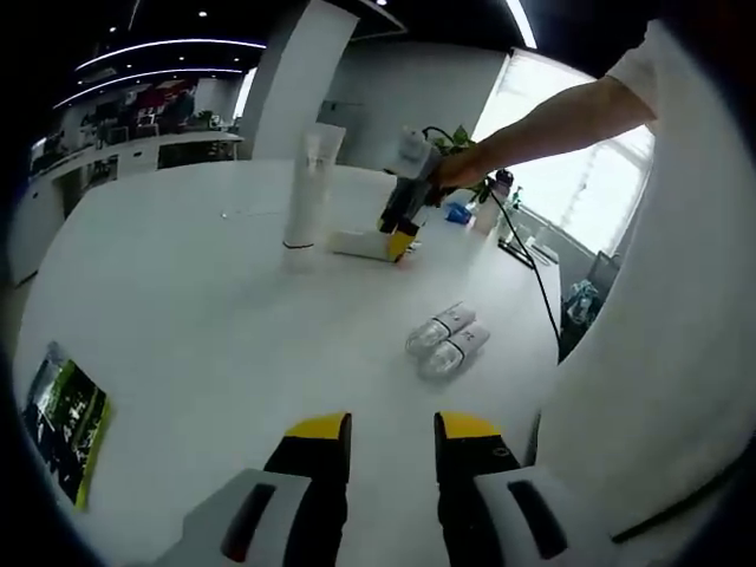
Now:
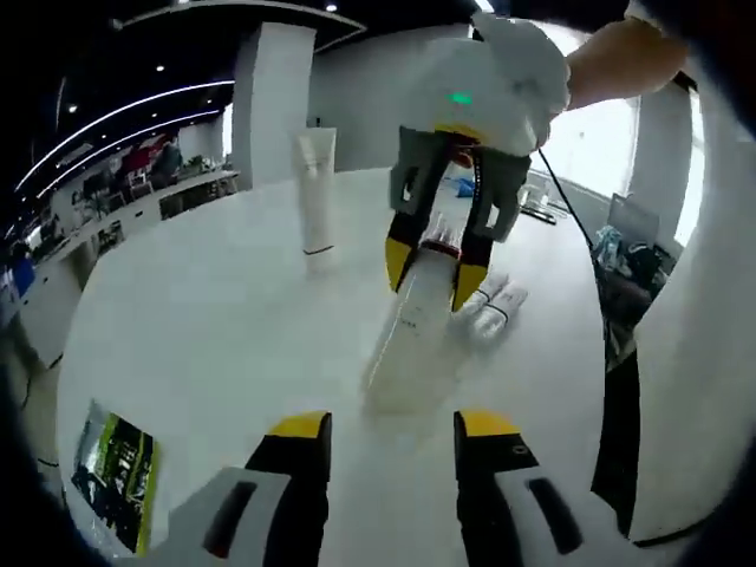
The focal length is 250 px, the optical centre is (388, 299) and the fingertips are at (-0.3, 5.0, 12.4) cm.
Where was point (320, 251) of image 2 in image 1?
[301, 247]
